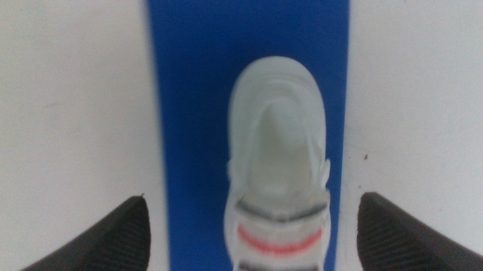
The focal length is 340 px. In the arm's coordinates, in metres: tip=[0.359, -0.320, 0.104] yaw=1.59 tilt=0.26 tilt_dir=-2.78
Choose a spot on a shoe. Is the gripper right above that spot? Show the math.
Shoe: at (279, 143)
Where the gripper would land: (261, 181)
Offset right in the image ≈ 0.009 m
Offset up in the image ≈ 0.019 m
Image right, in the arm's axes = (cos(yaw), sin(yaw)) = (cos(1.59), sin(1.59)) = (-0.019, 1.000)
Image up, in the arm's axes = (-sin(yaw), cos(yaw)) = (-1.000, -0.019)
Move = offset right × image right + offset up × image up = 0.009 × (-0.019, 1.000) + 0.019 × (-1.000, -0.019) = (-0.019, 0.009) m
New position = tip + move = (0.359, -0.320) + (-0.019, 0.009) = (0.340, -0.311) m
Distance to move = √((-0.019)² + 0.009²) = 0.021 m
Lined up (within 0.02 m)? 0.021 ≥ 0.02, so no
